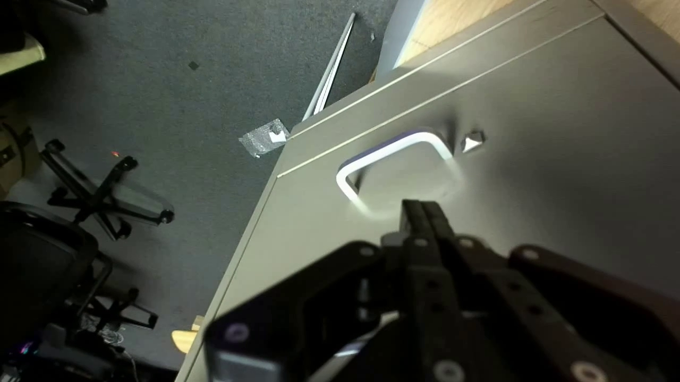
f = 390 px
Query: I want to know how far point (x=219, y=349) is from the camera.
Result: 8.5 centimeters
